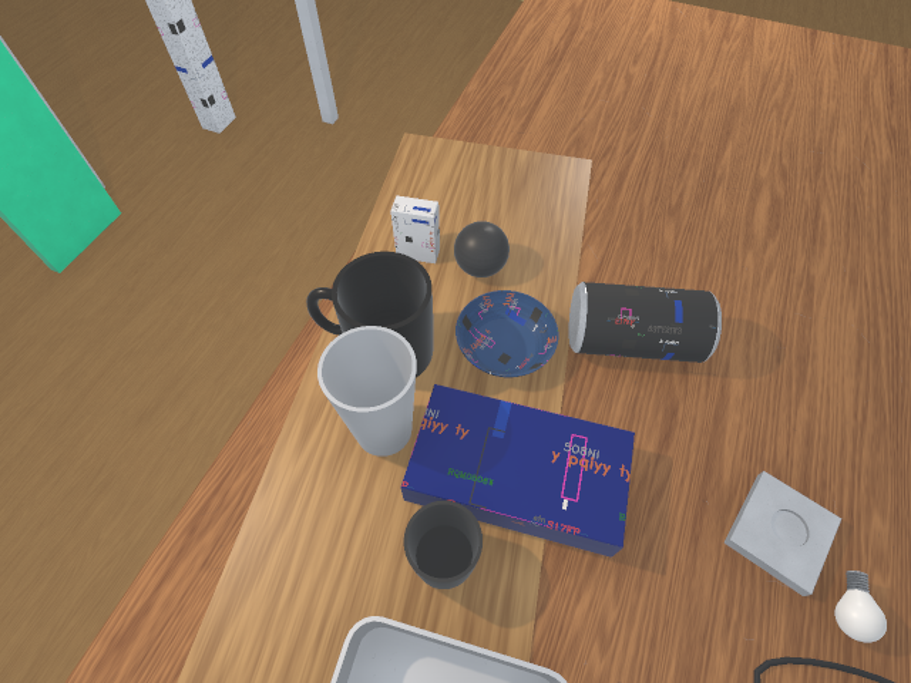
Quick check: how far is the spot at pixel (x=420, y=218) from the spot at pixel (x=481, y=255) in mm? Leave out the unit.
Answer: 69
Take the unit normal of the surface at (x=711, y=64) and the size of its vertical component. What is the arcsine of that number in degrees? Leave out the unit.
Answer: 90
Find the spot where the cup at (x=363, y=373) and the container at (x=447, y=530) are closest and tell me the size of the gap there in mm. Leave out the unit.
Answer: 61
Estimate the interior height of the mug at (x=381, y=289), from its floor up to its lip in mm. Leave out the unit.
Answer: 92
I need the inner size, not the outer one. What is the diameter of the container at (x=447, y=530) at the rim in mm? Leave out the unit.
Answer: 50
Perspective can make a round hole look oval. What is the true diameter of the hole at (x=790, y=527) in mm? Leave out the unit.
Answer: 29
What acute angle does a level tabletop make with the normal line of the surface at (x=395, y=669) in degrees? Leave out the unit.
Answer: 90
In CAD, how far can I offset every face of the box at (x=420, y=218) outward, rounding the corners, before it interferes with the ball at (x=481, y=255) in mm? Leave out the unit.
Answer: 19
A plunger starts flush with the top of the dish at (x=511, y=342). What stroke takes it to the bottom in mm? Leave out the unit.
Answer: 23
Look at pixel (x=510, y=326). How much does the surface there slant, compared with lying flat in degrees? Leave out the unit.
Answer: 2
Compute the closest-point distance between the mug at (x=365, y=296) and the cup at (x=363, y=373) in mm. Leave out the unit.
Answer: 9
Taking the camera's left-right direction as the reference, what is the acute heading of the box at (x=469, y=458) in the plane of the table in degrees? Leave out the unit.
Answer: 15
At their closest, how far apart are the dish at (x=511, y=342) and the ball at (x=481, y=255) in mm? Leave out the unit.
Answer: 23
